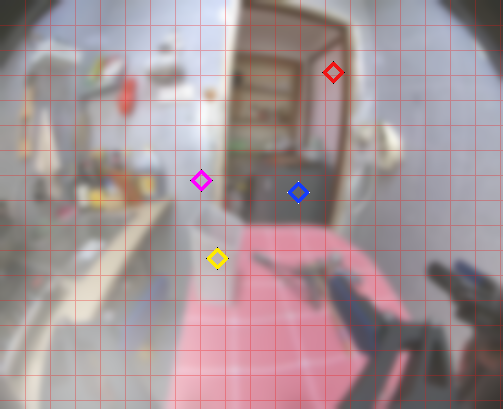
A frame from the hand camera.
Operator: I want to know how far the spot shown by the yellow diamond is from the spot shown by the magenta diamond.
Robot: 69 centimetres
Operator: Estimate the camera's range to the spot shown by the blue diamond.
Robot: 138 centimetres
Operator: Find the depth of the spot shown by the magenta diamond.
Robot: 91 centimetres
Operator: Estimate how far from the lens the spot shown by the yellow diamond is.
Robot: 30 centimetres
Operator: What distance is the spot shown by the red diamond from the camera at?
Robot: 118 centimetres
